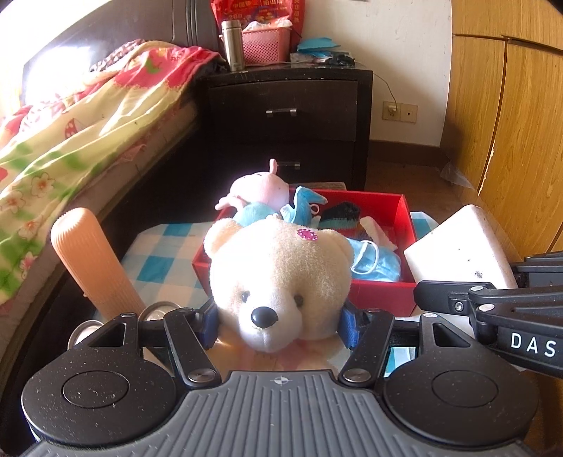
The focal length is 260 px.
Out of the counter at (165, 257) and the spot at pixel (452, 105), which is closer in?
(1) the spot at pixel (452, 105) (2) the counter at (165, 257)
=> 2
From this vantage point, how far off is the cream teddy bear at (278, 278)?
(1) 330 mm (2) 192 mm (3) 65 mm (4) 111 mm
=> 4
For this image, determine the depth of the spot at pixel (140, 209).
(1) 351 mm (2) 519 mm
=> 2
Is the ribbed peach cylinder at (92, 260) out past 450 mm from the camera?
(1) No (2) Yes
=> 1
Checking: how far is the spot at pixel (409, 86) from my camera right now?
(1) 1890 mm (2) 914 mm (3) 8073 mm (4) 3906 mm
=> 2
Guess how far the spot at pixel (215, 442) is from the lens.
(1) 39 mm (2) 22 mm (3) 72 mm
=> 1
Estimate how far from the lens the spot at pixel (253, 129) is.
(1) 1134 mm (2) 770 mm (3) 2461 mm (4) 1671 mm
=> 2
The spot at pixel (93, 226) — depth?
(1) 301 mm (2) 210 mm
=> 2
